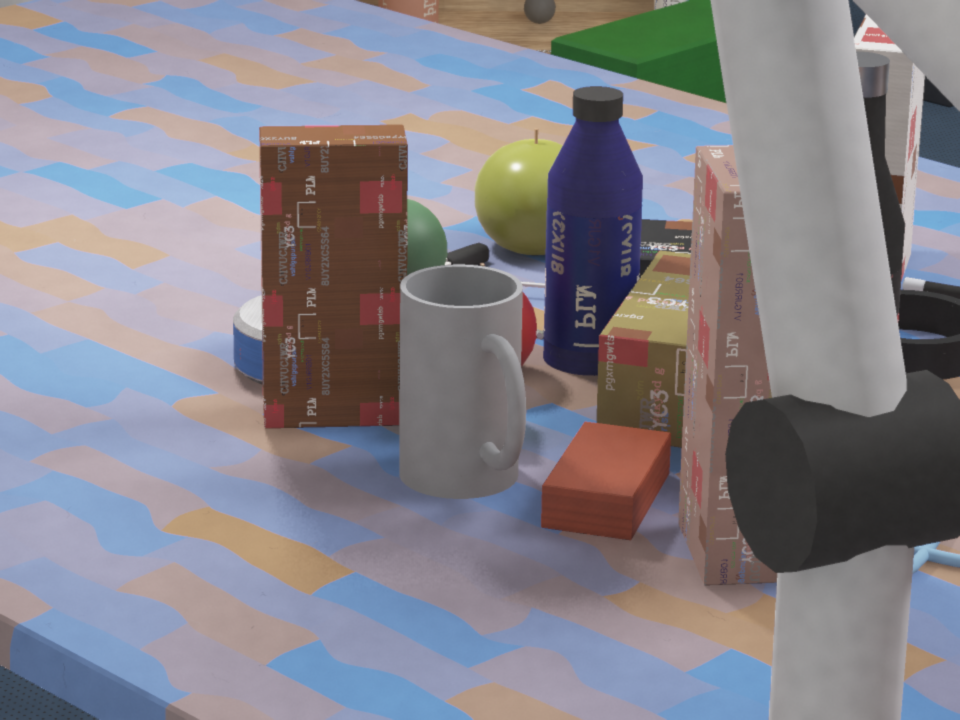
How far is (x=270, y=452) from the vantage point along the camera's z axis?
5.337 ft

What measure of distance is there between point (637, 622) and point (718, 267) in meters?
0.183

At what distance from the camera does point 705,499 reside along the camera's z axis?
4.817 ft

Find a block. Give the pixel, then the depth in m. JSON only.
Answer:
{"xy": [606, 480], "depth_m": 1.537}

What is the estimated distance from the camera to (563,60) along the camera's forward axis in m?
2.364

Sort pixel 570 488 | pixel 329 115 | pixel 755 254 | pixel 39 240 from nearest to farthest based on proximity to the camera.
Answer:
pixel 755 254 < pixel 570 488 < pixel 39 240 < pixel 329 115

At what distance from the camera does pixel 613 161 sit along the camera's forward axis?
5.569 ft

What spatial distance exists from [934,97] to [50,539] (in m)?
3.286

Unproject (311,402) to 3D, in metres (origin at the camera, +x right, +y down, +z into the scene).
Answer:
(-0.097, 0.024, 1.653)

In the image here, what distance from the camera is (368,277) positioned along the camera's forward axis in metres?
1.627

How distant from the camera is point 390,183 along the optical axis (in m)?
1.607

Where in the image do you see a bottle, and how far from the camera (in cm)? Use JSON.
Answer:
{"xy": [590, 231], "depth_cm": 170.4}

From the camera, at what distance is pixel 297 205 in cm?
160.7

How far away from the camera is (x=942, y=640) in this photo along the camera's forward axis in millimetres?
1429

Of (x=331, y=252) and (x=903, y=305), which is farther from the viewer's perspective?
(x=903, y=305)

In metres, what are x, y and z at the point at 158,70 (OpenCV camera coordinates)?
(-0.259, -0.233, 2.319)

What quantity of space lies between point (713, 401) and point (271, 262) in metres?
0.304

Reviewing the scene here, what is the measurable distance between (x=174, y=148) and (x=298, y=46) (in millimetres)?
287
